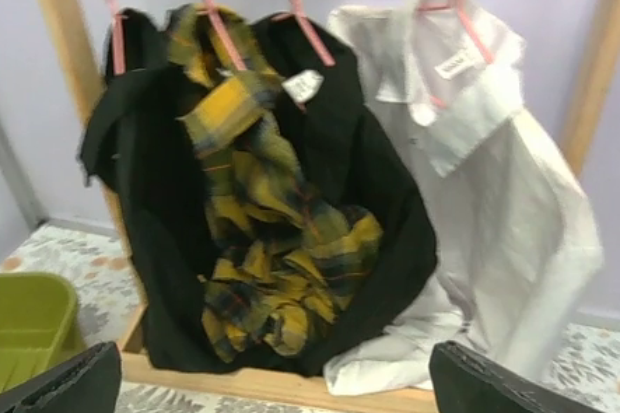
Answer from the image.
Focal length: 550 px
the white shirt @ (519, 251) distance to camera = 51.3 cm.
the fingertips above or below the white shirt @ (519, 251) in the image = Below.
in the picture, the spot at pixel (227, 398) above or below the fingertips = Below.
